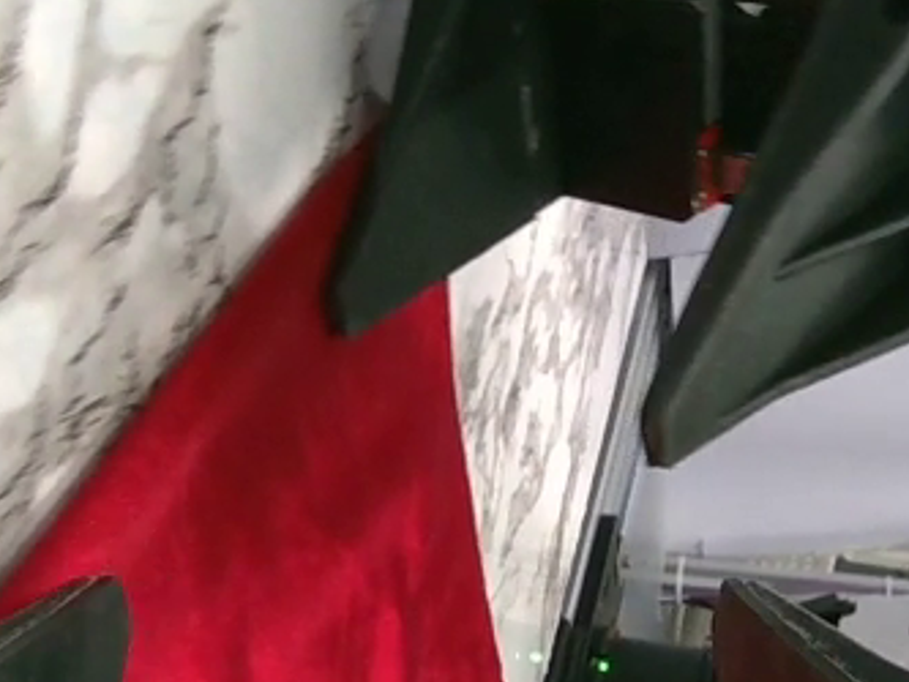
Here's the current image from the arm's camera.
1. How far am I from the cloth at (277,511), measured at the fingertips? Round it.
Roughly 7 centimeters.
